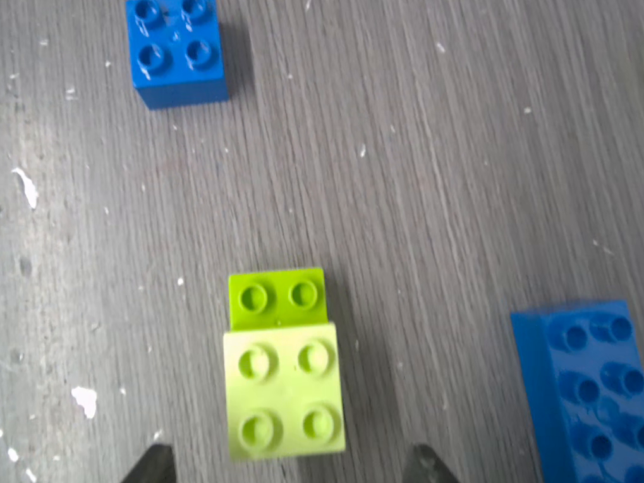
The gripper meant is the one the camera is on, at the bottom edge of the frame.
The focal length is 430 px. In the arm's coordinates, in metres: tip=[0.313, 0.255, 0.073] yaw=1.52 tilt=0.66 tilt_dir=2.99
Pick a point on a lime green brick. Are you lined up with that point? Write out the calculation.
Lime green brick: pixel (277, 298)
Spot straight below the gripper: (299, 437)
Gap right in the image: about -0.007 m
Gap up in the image: about 0.035 m
Image right, in the arm's axes = (cos(yaw), sin(yaw)) = (cos(1.52), sin(1.52)) = (0.051, 0.999)
Image up, in the arm's axes = (-sin(yaw), cos(yaw)) = (-0.999, 0.051)
Move = gap right * image right + gap up * image up = -0.007 * (0.051, 0.999) + 0.035 * (-0.999, 0.051) = (-0.035, -0.005) m
Goal = tip + move = (0.313, 0.255) + (-0.035, -0.005) = (0.278, 0.250) m
Distance to move = sqrt((-0.035)^2 + (-0.005)^2) = 0.035 m
Lined up (within 0.02 m)? 0.035 >= 0.02, so no
